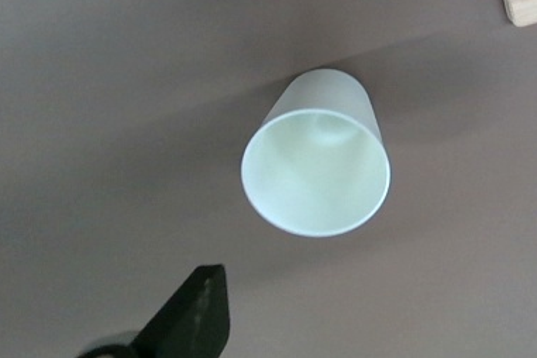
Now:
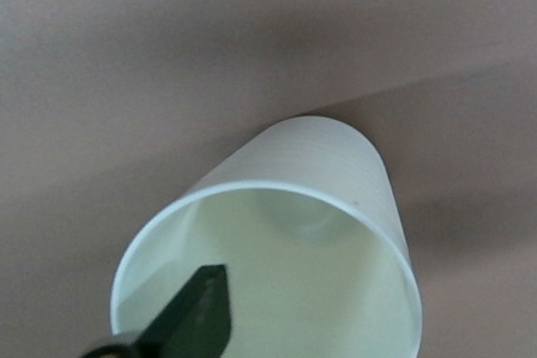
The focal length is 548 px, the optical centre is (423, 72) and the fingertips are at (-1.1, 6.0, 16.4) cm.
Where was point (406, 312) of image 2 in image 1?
[383, 169]
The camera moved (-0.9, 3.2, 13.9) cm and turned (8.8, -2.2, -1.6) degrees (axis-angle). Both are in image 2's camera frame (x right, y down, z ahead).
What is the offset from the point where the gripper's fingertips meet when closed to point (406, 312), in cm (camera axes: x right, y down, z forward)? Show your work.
Same point in image 1: (383, 169)
Lens distortion: too large to triangulate
Depth by eye ≈ 14.7 cm
Right of the camera = (x − centre x) × depth / focal length = (406 − 423) × 14.7 / 548 = -0.5 cm
Down from the camera = (y − centre y) × depth / focal length = (312 − 72) × 14.7 / 548 = 6.4 cm
Offset = (right, down, depth) − fingertips = (-0.5, 6.4, 14.7) − (-1.1, 6.0, 16.4) = (0.6, 0.4, -1.7) cm
If I closed now, would that point be between the fingertips? yes
